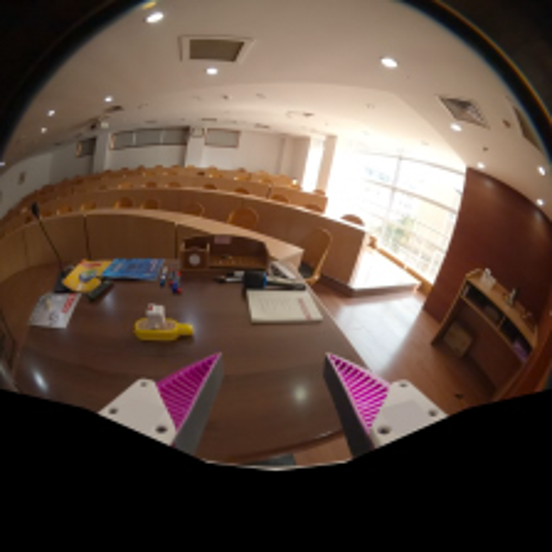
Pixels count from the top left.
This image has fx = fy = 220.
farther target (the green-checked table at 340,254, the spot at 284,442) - not in frame
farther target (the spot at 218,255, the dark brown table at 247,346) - the spot at 218,255
